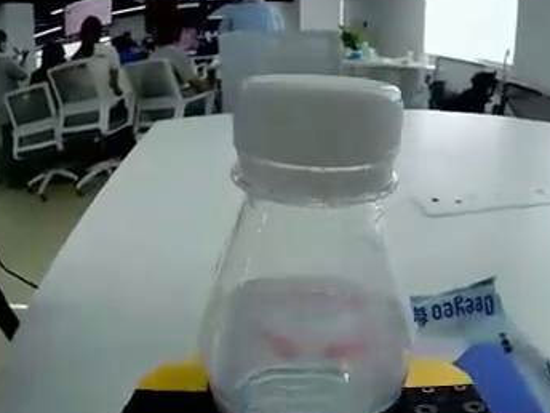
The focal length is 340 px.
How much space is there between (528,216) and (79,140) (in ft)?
8.157

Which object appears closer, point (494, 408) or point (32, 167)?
point (494, 408)

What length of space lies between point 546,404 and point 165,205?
1.484 ft

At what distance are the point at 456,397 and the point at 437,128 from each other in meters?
0.798

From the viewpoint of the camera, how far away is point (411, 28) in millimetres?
3980

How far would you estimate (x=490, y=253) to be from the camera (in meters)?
0.307

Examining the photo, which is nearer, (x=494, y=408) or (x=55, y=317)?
(x=494, y=408)

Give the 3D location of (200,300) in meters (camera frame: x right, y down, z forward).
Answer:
(-0.063, 0.078, 0.273)

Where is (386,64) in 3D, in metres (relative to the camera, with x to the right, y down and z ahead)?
(1.061, -1.382, 2.958)

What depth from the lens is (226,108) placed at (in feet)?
3.574

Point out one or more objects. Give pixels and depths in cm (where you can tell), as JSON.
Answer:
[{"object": "wipes packet", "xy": [461, 319], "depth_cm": 21.8}, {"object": "water bottle", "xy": [309, 303]}]

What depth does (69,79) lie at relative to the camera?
1.895 meters

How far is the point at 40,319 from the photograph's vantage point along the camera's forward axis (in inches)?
9.53

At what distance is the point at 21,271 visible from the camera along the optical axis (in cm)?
151.0

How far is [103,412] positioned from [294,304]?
0.647ft

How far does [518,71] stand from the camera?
2.296 metres

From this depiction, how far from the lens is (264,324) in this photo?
6.8 centimetres

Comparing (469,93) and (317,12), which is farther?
(317,12)
